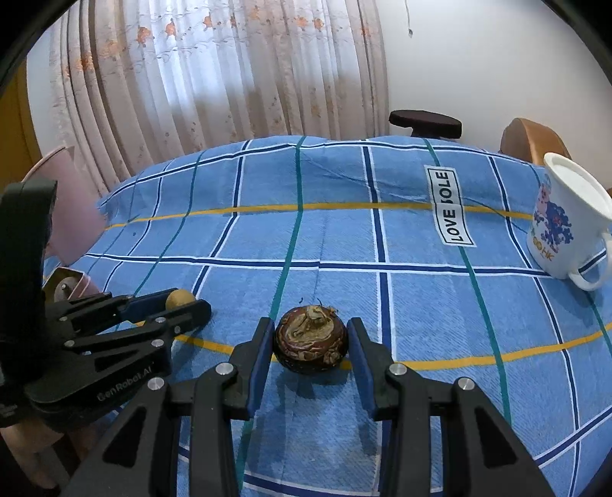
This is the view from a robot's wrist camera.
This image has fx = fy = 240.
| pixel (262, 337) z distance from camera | 3.9 inches |
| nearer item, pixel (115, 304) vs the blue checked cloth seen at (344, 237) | pixel (115, 304) |
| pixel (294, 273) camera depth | 7.2 inches |
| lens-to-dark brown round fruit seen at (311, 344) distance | 4.1 inches |
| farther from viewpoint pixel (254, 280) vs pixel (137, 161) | pixel (137, 161) |
